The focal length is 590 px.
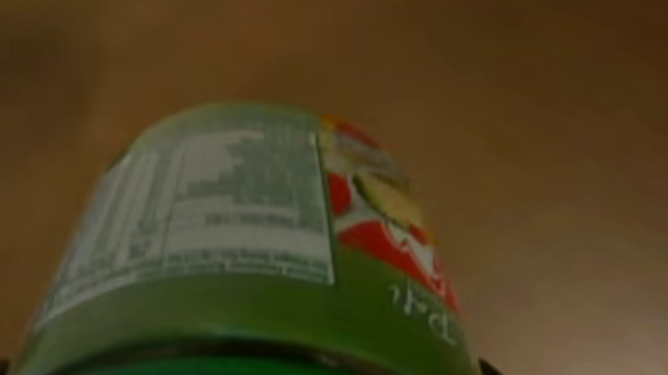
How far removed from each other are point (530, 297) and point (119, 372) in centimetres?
25.8

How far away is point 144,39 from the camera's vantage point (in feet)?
0.99

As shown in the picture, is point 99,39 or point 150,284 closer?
point 150,284

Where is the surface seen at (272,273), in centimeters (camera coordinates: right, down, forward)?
(-0.7, 1.0, 6.9)

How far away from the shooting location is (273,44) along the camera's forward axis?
0.987 feet

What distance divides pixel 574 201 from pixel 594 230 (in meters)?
0.01

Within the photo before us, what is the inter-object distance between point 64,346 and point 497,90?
0.27 m

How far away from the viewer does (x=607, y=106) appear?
0.977 feet

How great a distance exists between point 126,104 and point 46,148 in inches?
1.97

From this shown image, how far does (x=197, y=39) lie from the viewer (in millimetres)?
301

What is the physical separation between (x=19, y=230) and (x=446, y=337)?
280 millimetres

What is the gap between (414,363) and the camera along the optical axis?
69 mm

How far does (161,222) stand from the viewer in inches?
2.96

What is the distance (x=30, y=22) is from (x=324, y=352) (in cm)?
31.1

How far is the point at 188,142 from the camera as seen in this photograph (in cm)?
9.1

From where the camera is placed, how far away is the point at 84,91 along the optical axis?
29.8cm

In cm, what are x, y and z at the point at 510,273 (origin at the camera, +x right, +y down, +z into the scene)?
(7.9, 4.0, 29.1)

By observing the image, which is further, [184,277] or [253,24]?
[253,24]

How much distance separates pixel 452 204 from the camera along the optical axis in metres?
0.29

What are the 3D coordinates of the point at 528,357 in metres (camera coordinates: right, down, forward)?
(0.086, 0.077, 0.287)

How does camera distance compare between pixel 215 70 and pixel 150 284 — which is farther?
pixel 215 70
